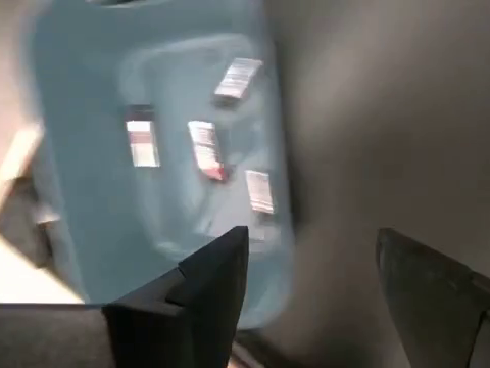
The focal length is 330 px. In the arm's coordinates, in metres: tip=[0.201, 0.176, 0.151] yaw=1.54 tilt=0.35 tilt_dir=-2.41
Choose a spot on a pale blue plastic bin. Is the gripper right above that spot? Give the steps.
Pale blue plastic bin: at (78, 184)
Where the gripper would land: (345, 192)
Offset right in the picture: about -0.183 m
Offset up in the picture: about 0.009 m
Picture right, in the arm's axes = (cos(yaw), sin(yaw)) = (cos(1.54), sin(1.54)) = (0.031, 1.000)
Picture up, in the arm's axes = (-sin(yaw), cos(yaw)) = (-1.000, 0.031)
Move = offset right * picture right + offset up * picture up = -0.183 * (0.031, 1.000) + 0.009 * (-1.000, 0.031) = (-0.015, -0.183) m
Target = tip + move = (0.201, 0.176) + (-0.015, -0.183) = (0.186, -0.007) m
Length of the move = sqrt((-0.015)^2 + (-0.183)^2) = 0.184 m
Lined up (within 0.02 m)? 0.184 >= 0.02, so no
